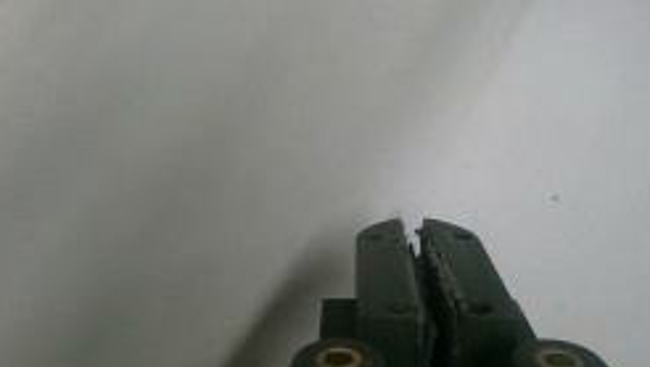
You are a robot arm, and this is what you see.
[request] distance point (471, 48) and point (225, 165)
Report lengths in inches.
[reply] Going straight from point (471, 48) to point (225, 165) covers 2.6 inches.
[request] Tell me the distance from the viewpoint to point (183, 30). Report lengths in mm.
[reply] Seen from the camera, point (183, 30) lies at a depth of 137 millimetres.
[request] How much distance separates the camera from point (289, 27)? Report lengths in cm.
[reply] Relative to the camera, point (289, 27) sits at a depth of 14.0 centimetres.
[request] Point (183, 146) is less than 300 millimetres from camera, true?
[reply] Yes
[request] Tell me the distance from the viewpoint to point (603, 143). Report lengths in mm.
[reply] The distance from the camera to point (603, 143) is 135 millimetres.
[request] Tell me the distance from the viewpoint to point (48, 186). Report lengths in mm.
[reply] The depth of point (48, 186) is 119 millimetres.
